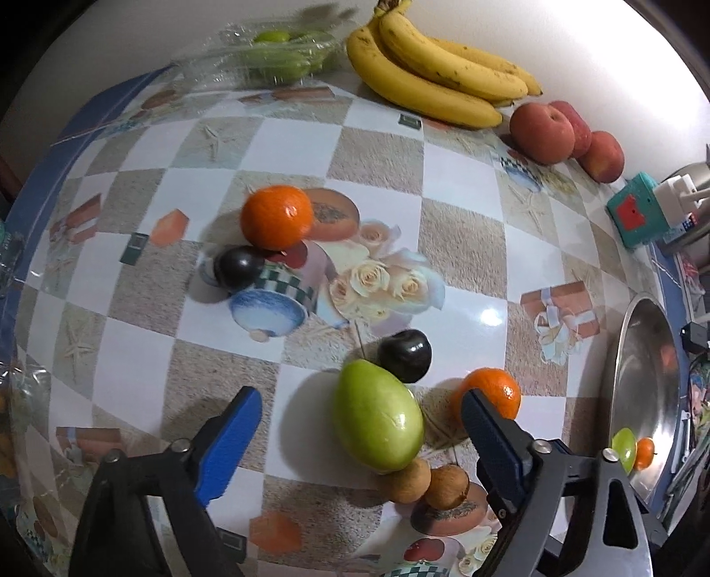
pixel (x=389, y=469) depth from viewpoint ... 4.1 inches
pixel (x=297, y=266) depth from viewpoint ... 6.0 inches
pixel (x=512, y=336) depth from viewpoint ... 6.2 inches
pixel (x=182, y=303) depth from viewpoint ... 5.4 inches
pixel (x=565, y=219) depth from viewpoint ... 7.7 inches
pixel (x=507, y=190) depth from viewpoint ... 7.5 inches
